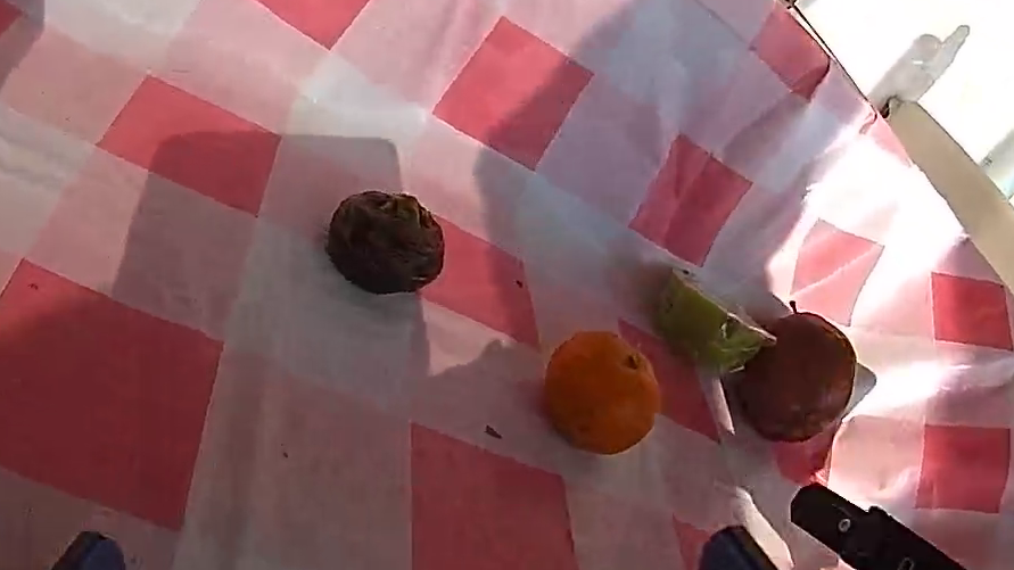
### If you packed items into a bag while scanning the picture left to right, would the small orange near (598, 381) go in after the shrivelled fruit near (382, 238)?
yes

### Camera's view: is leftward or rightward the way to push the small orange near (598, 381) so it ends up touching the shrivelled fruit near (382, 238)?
leftward

